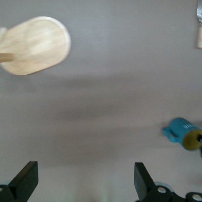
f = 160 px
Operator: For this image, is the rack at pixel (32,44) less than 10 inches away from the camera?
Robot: No
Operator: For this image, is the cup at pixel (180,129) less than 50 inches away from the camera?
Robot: Yes
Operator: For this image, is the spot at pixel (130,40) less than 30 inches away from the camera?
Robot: Yes
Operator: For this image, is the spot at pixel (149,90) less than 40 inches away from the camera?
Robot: Yes
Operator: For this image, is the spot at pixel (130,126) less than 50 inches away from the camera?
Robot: Yes
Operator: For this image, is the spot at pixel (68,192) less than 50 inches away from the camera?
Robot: Yes
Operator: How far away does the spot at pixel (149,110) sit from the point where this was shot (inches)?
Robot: 22.5
